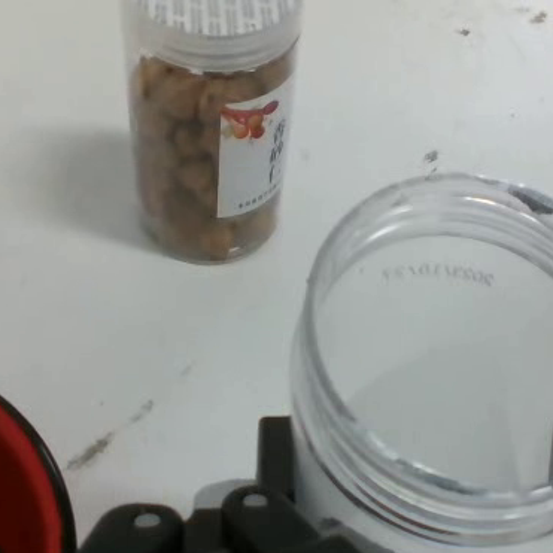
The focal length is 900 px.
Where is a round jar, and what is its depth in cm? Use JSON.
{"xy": [210, 63], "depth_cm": 30.1}
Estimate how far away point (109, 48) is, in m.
0.46
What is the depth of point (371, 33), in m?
0.48
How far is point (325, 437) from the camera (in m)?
0.16
